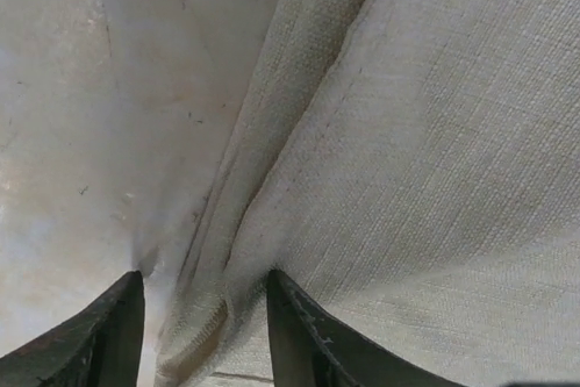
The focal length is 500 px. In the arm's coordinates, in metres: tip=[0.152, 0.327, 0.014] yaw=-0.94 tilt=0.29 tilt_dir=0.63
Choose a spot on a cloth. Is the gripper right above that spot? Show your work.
Cloth: pixel (463, 177)
Where the gripper would land: (205, 277)
Offset right in the image ≈ 0.067 m
Offset up in the image ≈ 0.035 m
Image right, in the arm's axes = (cos(yaw), sin(yaw)) = (cos(-0.94), sin(-0.94)) = (0.590, -0.808)
Image up, in the arm's axes = (-sin(yaw), cos(yaw)) = (0.808, 0.590)
Move = offset right × image right + offset up × image up = 0.067 × (0.590, -0.808) + 0.035 × (0.808, 0.590) = (0.068, -0.033) m
Goal = tip + move = (0.152, 0.327) + (0.068, -0.033) = (0.220, 0.294) m
Distance to move = √(0.068² + (-0.033)²) = 0.076 m
Lined up (within 0.02 m)? 0.076 ≥ 0.02, so no
